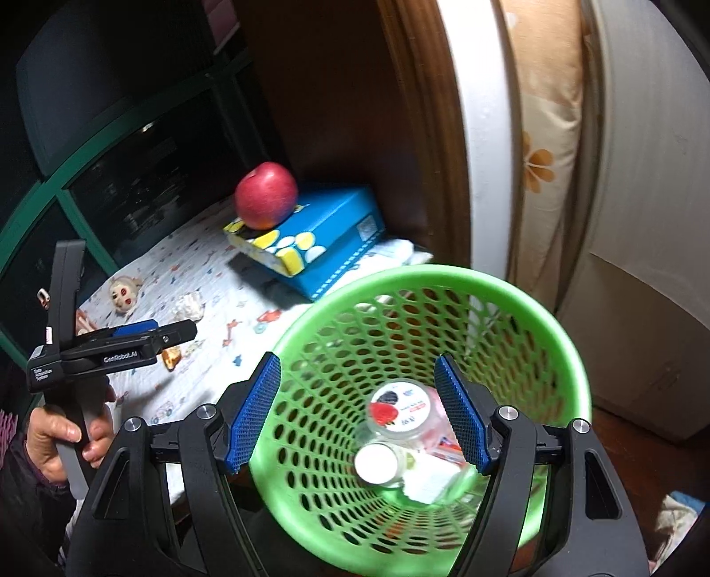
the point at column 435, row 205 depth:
31.8 centimetres.
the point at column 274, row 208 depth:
32.8 centimetres.
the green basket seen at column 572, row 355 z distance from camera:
15.7 centimetres.
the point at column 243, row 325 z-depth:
36.8 centimetres.
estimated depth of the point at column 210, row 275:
50.8 centimetres.
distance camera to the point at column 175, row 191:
70.8 centimetres.
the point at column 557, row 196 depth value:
42.6 centimetres.
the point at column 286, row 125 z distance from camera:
40.2 centimetres.
